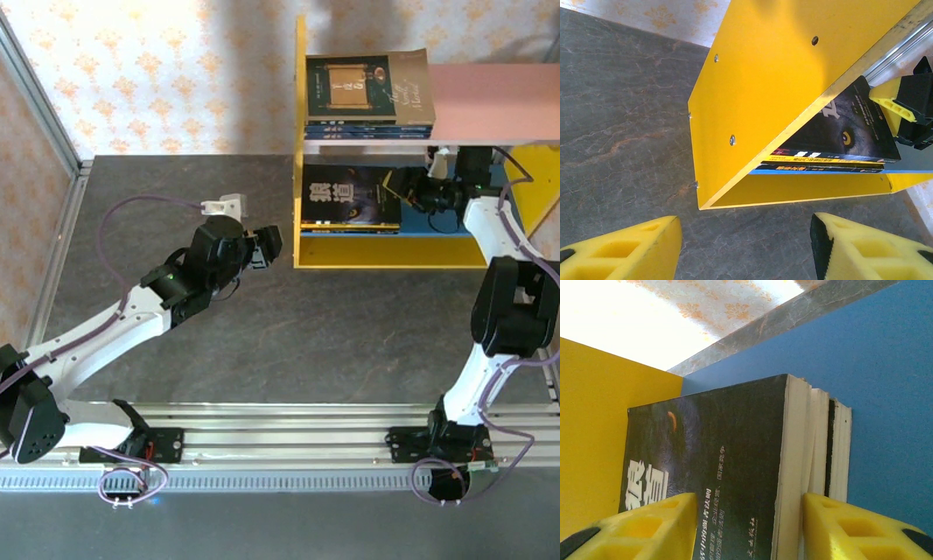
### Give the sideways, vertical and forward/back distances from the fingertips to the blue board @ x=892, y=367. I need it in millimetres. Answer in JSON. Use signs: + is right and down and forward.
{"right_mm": 65, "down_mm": -48, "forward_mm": 34}

